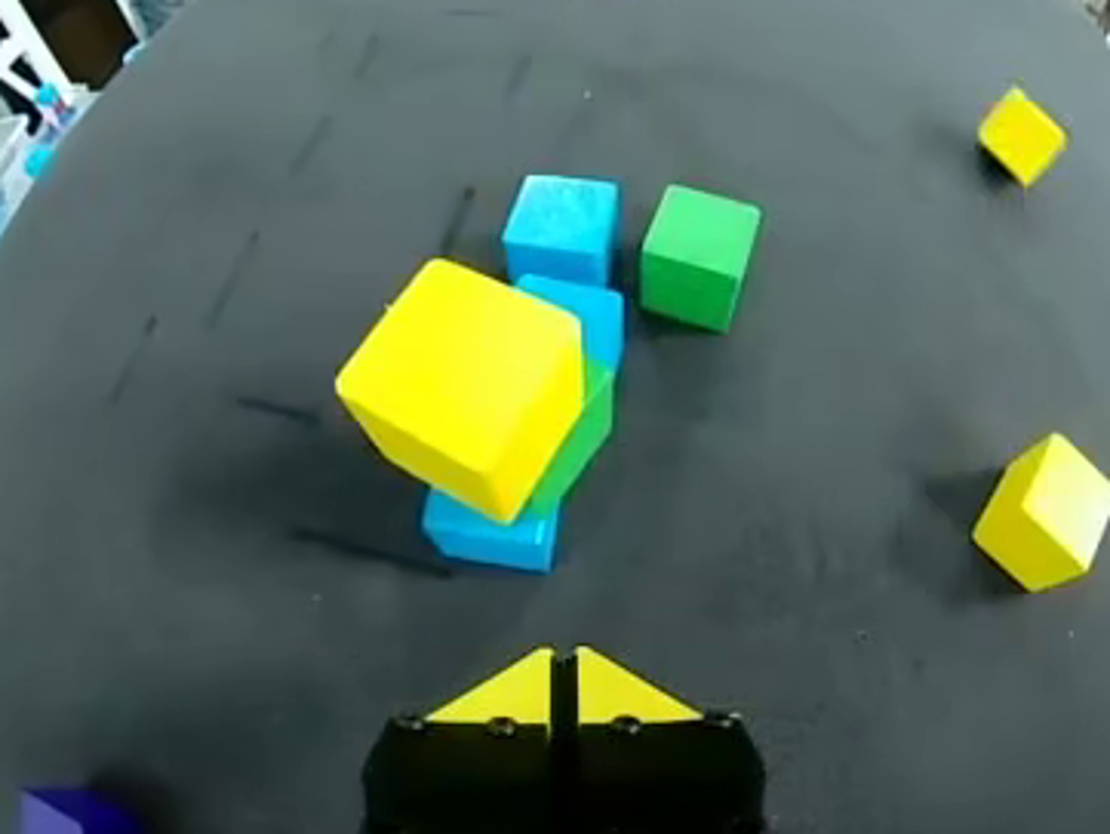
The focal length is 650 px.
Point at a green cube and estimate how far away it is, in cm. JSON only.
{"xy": [699, 241], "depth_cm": 18.1}
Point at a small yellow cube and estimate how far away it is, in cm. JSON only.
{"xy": [1019, 133], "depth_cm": 20.5}
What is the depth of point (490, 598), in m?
0.172
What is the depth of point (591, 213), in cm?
18.8
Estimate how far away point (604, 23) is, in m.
0.284
